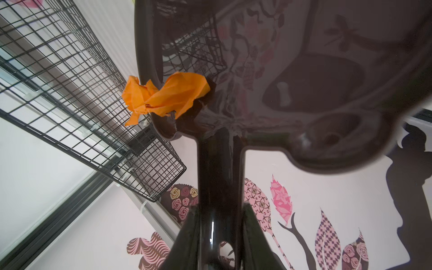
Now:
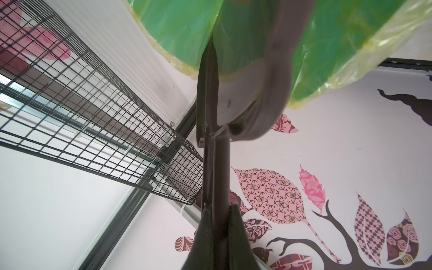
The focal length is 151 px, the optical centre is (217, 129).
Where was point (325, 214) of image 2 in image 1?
[290, 226]
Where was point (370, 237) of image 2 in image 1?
[328, 252]
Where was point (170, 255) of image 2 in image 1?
[120, 257]
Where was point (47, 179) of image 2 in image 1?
out of view
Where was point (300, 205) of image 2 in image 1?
[267, 215]
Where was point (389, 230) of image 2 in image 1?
[345, 247]
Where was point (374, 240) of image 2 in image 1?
[331, 256]
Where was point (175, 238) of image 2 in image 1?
[129, 238]
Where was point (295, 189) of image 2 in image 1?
[265, 199]
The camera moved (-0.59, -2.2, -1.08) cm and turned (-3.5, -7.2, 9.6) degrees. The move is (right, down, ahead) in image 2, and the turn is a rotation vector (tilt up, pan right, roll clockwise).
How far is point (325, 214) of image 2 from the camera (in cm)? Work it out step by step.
In image 1: (290, 226)
Lens distortion: small, but non-square pixels can throw off triangulation
Estimated depth ≈ 27.4 cm
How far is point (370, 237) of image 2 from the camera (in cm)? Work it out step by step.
In image 1: (328, 252)
Lens distortion: small, but non-square pixels can throw off triangulation
Estimated depth ≈ 24.3 cm
